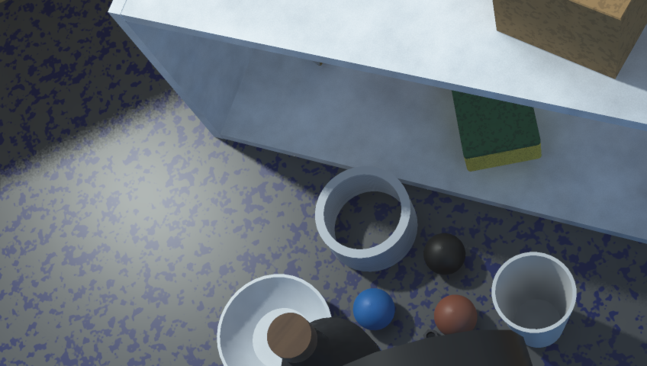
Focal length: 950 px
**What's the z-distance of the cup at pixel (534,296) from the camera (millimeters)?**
About 882 mm

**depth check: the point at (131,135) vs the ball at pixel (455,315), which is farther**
The point at (131,135)

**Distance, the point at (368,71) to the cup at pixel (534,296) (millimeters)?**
About 293 mm

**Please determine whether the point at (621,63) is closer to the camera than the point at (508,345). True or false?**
False

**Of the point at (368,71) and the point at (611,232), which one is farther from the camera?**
The point at (611,232)

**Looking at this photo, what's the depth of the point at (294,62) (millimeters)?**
About 1030 mm

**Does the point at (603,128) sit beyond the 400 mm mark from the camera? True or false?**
True

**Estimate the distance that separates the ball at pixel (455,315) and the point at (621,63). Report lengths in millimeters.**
About 299 mm

